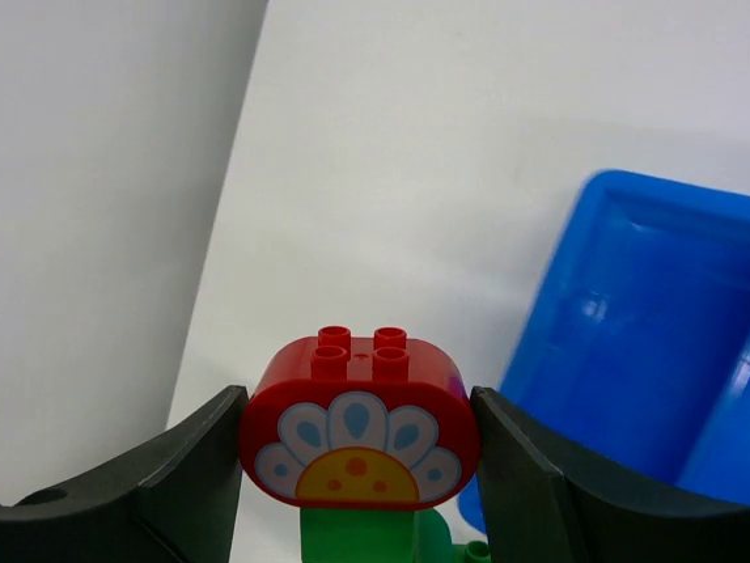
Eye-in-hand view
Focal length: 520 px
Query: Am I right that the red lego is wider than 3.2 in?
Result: nope
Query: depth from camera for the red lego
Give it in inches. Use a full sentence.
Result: From the viewpoint of this photo, the red lego is 5.0 in away.
